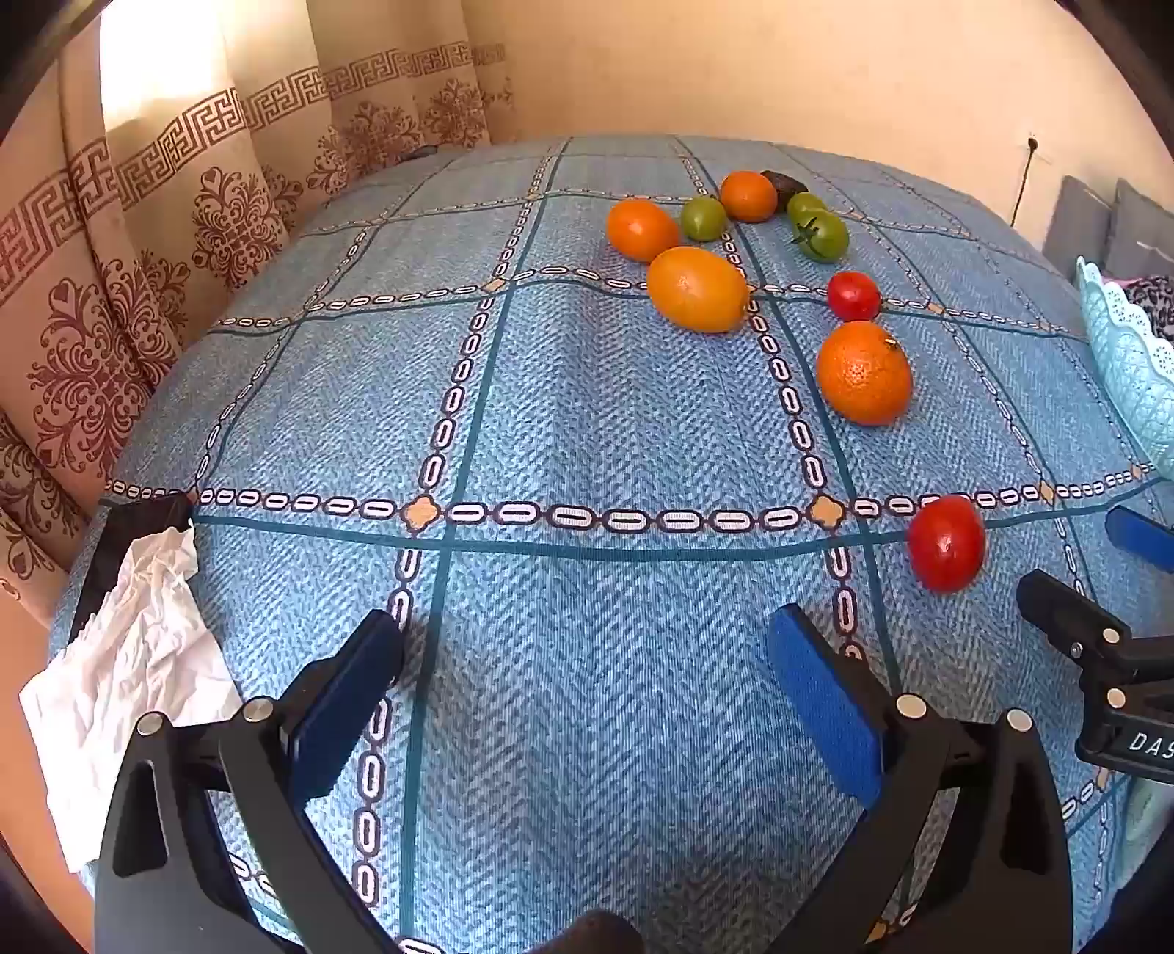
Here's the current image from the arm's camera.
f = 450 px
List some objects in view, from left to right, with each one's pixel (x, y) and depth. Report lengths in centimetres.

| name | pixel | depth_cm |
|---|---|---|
| orange fruit | [639, 229] | 19.9 |
| orange fruit | [694, 288] | 16.0 |
| green tomato | [704, 218] | 21.9 |
| orange fruit | [747, 196] | 23.2 |
| green tomato | [802, 203] | 22.9 |
| green tomato | [821, 235] | 19.9 |
| red tomato | [852, 296] | 16.9 |
| orange fruit | [862, 371] | 12.9 |
| red tomato | [946, 537] | 9.4 |

